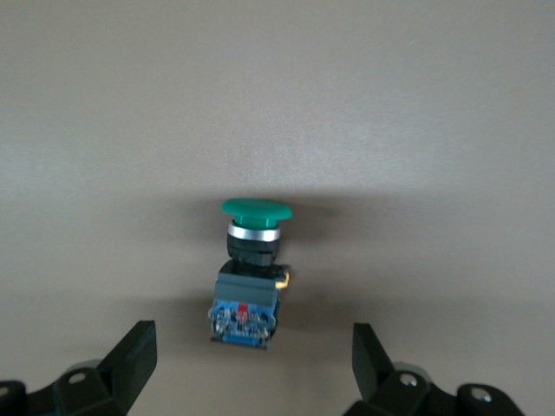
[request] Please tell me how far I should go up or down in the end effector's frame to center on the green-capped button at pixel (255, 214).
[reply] Up by 5.6 cm.
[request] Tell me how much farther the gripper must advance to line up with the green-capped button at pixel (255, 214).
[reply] 1.3 cm.
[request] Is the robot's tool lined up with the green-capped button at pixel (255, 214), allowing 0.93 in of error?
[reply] No.
